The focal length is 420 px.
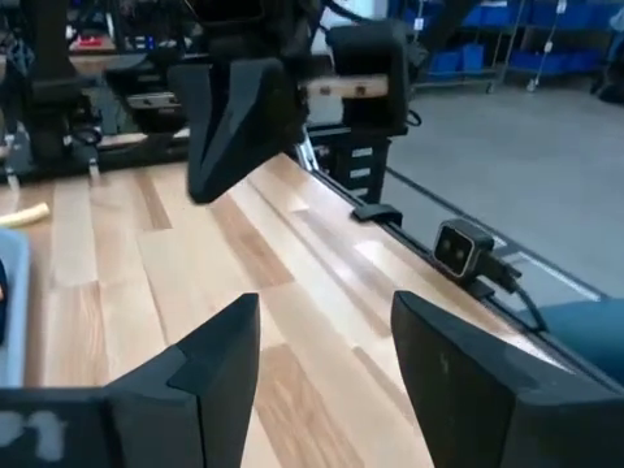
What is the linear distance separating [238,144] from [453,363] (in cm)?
17.6

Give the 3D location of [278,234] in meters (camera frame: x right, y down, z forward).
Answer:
(-0.040, 0.001, 0.494)

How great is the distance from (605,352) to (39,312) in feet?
1.610

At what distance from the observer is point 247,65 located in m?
0.224

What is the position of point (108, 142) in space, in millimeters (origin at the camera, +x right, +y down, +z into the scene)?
(-362, -163, 732)

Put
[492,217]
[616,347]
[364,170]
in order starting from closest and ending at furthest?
[616,347] → [364,170] → [492,217]

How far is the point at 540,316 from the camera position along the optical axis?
378 mm

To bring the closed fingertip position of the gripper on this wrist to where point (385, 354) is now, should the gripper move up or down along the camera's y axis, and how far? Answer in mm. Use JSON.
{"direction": "down", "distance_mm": 75}

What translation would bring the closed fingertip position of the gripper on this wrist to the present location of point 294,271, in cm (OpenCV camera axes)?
(-2.3, 1.7, 32.0)

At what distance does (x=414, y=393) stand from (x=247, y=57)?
210 mm

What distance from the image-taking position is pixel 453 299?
0.403 metres

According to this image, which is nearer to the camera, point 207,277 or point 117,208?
point 207,277

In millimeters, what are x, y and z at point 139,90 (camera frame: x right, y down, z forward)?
(-111, -93, 267)

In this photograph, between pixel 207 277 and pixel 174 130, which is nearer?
pixel 174 130

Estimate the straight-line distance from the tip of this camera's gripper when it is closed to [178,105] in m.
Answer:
0.206

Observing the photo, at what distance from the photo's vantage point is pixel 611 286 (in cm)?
201.1

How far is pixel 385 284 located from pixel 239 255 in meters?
0.155

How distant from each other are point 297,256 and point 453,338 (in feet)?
1.236

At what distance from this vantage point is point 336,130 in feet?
2.662

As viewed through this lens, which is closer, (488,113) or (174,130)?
(174,130)

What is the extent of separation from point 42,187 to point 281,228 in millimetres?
355

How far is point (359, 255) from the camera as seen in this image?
0.462 meters

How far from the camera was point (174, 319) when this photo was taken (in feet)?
1.166

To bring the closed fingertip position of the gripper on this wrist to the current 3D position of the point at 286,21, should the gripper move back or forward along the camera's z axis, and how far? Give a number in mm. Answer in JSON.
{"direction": "forward", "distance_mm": 133}

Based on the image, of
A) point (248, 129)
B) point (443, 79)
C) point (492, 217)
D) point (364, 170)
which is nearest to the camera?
point (248, 129)

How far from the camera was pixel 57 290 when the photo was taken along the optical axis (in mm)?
379

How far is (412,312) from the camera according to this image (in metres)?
0.092
